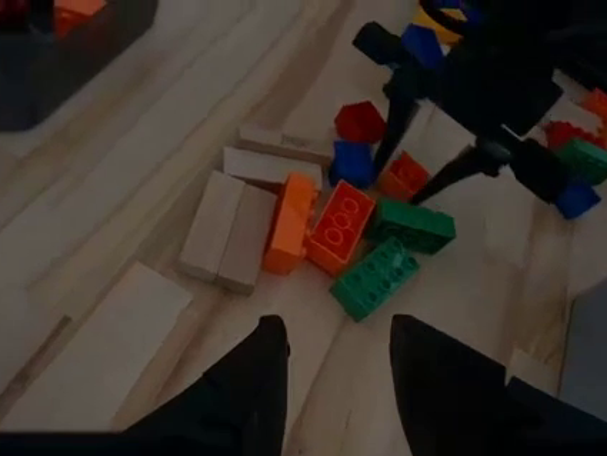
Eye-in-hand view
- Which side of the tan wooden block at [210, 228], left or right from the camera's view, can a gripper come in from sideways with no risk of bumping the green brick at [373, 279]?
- Left.
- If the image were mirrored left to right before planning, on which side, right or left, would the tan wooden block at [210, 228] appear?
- Right.
